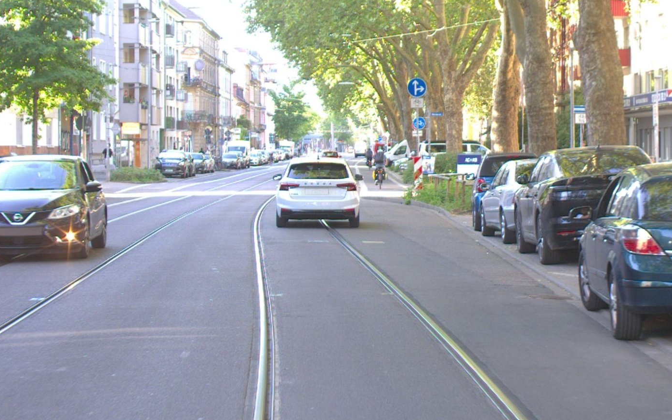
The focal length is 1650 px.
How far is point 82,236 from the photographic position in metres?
23.8

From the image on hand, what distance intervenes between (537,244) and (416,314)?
9536mm

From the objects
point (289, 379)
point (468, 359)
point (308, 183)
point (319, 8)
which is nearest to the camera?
point (289, 379)

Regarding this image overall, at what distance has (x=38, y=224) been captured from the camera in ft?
77.6

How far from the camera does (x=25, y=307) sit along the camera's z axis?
1666 centimetres

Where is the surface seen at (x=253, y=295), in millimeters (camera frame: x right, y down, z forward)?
(-891, 913, 17887)

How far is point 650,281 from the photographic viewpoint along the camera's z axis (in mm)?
13002

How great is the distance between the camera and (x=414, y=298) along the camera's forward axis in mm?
17739

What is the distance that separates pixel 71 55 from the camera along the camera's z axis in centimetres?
6043

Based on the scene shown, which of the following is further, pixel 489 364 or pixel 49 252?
pixel 49 252

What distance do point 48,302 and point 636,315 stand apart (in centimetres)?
668

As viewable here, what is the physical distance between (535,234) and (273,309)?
9530 millimetres

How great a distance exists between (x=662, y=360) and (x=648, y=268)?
0.84 meters

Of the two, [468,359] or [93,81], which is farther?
[93,81]

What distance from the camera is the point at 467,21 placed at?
3086 inches

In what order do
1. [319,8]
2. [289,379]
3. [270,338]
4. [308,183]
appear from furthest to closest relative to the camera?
[319,8] > [308,183] > [270,338] > [289,379]

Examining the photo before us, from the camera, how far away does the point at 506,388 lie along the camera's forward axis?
10.9m

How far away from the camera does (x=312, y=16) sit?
77.0 meters

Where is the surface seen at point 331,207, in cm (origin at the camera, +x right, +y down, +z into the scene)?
(-9, -5, 3259)

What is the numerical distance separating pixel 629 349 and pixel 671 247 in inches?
36.7

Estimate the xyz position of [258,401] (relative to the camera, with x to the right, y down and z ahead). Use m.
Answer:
(-0.49, 1.19, 10.38)

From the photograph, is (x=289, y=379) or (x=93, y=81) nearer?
(x=289, y=379)

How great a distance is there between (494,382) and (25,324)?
224 inches
